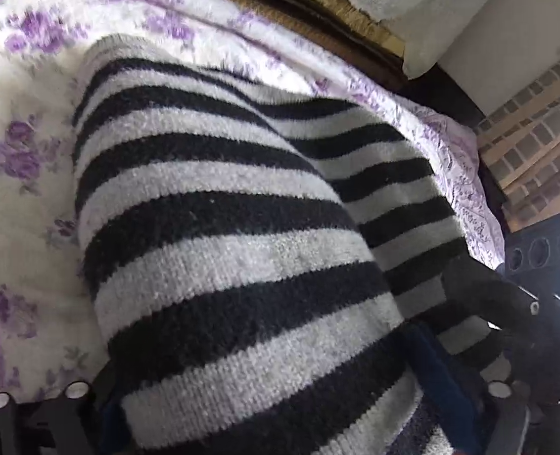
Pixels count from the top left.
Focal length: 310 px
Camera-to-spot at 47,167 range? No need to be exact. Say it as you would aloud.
ten centimetres

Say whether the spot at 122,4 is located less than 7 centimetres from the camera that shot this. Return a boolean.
false

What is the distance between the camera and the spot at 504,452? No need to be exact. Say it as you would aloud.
four centimetres

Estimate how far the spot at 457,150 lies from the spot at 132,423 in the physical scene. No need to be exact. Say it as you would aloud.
sixty-one centimetres

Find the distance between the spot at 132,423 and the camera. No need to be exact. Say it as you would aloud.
six centimetres

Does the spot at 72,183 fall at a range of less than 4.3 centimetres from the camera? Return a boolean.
false

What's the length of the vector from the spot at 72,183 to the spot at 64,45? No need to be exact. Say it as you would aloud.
eleven centimetres

